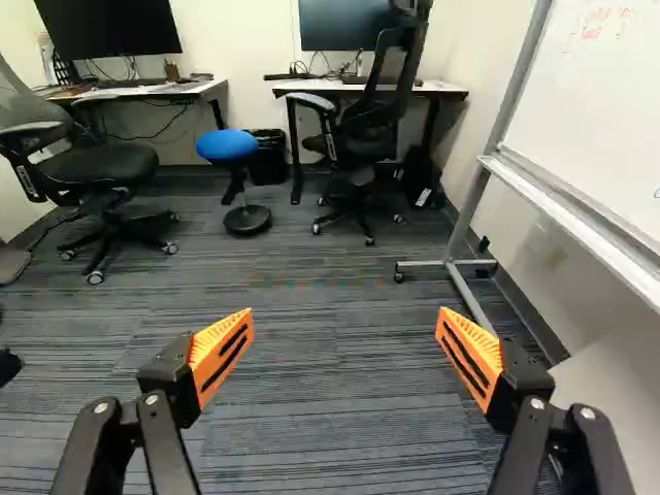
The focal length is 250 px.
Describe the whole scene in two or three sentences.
An office room with a striped grey carpet has two desks with monitors against the far wall, with black office chairs and a blue-topped stool near them. A whiteboard on a wheeled stand is on the right. Two orange-tipped gripper fingers reach in from the bottom of the view.

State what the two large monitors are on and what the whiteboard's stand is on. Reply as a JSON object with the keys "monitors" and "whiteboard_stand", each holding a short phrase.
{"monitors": "on the desks", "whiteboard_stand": "on the carpeted floor"}

Guess how far the surface at 254,257 is from the lens. In centimeters, please.
148.0

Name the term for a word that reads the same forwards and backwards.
A palindrome

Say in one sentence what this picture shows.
It shows an office with desks, chairs, a stool and a whiteboard, seen from behind a gripper's two orange-tipped fingers.

What's the depth to the carpet at 310,383, in centimeters?
94.0

